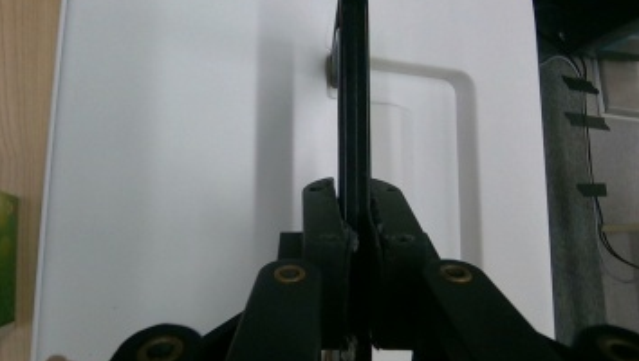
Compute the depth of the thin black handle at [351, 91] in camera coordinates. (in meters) 0.093 m
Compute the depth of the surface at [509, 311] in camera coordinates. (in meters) 0.060 m
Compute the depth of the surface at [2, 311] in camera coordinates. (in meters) 0.229 m
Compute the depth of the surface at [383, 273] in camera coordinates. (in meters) 0.076 m
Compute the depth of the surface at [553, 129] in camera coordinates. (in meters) 1.327 m
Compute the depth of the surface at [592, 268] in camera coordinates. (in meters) 1.279 m
